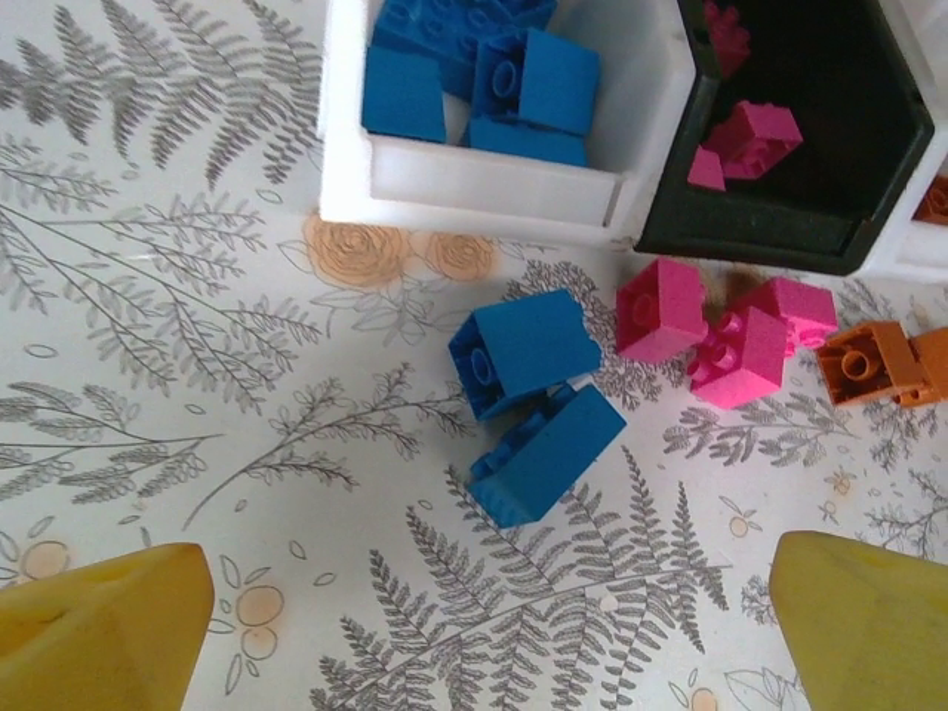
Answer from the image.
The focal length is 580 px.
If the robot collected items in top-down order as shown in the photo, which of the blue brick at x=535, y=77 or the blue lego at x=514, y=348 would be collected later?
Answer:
The blue lego
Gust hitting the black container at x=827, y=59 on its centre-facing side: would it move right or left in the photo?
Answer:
Right
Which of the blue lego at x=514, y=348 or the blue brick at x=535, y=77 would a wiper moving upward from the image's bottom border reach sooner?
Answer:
The blue lego
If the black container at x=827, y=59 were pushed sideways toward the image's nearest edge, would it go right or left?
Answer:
Right
